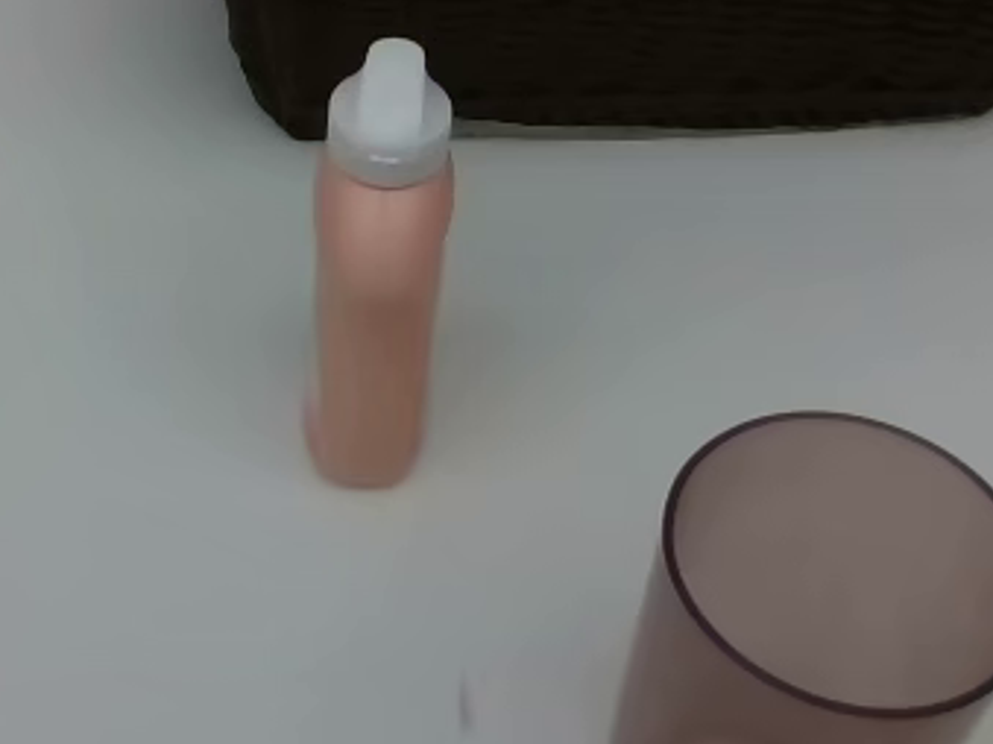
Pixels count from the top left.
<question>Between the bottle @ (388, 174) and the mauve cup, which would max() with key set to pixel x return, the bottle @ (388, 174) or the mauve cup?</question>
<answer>The mauve cup</answer>
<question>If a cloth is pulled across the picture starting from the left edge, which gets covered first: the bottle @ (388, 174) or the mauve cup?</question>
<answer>The bottle</answer>
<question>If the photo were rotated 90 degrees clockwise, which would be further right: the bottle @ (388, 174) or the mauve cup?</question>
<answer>The bottle</answer>
